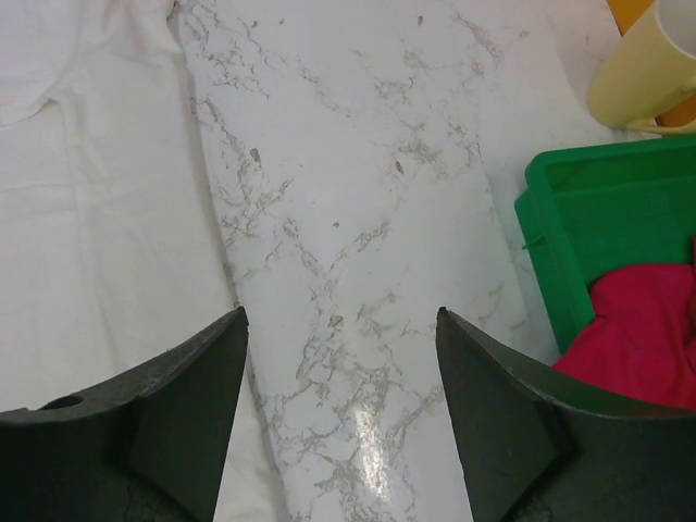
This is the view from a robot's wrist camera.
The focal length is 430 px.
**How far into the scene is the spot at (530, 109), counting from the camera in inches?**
16.5 in

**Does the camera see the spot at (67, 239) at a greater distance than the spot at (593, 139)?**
no

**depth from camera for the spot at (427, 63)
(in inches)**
16.6 in

